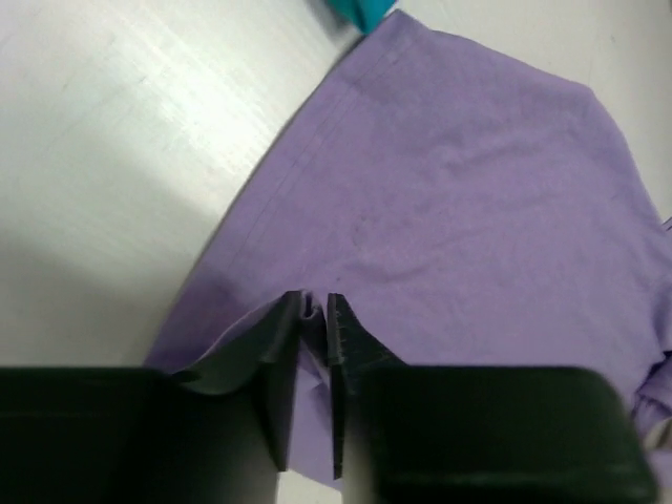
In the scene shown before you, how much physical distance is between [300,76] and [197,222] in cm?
8.5

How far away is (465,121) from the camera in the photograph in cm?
25.7

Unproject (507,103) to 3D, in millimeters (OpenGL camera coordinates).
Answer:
(120, 102, -272)

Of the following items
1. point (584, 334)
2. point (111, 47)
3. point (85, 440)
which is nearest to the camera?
point (85, 440)

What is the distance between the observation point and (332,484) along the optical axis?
259 mm

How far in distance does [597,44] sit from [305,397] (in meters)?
0.333

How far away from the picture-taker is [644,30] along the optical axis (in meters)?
0.335

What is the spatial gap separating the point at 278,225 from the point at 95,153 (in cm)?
8.5

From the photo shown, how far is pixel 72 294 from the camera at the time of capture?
16.7 centimetres

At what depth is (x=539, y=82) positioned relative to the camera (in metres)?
0.284

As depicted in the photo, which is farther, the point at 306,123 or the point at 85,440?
the point at 306,123

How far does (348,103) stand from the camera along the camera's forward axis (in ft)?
0.696

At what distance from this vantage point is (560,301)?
0.358m

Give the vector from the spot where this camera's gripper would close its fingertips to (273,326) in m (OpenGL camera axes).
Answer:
(-0.009, -0.001, 0.042)

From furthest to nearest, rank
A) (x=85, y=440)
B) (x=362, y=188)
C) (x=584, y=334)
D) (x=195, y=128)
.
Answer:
(x=584, y=334)
(x=362, y=188)
(x=195, y=128)
(x=85, y=440)

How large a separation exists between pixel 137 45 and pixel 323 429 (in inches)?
8.52

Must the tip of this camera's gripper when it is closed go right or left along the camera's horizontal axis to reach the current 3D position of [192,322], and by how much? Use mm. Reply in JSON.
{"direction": "left", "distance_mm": 59}

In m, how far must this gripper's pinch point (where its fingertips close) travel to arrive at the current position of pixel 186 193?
0.079

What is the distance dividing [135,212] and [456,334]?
224mm

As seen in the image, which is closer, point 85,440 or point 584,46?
point 85,440

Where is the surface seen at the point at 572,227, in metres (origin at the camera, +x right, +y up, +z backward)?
(0.205, 0.024, -0.343)

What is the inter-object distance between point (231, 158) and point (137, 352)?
98 millimetres

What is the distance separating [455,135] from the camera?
254mm

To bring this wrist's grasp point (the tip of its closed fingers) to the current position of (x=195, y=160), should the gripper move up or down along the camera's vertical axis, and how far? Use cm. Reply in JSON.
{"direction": "up", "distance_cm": 5.9}

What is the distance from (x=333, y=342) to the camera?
0.314 ft

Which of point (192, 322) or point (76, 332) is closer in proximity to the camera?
point (76, 332)

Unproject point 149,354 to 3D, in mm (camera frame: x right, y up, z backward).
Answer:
(-82, -45, -188)
